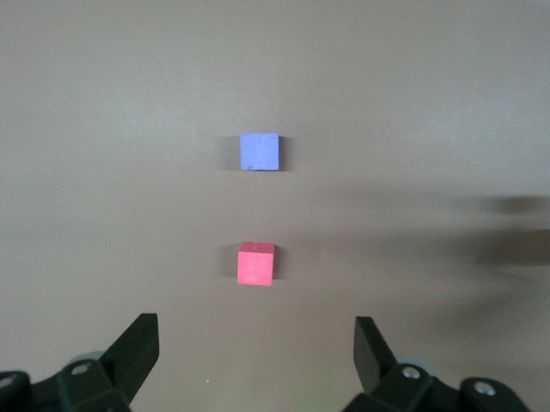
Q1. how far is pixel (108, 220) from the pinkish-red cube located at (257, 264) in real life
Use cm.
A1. They're about 30.0 cm apart.

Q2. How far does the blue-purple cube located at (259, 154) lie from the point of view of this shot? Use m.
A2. Looks like 0.544 m.

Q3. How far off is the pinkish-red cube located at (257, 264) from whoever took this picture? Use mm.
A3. The camera is 577 mm from the pinkish-red cube located at (257, 264).

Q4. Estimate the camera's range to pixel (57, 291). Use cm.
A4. I'd say 65.7 cm.

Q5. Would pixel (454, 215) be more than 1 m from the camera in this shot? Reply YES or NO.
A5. NO.

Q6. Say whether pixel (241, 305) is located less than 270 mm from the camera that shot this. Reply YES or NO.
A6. NO.

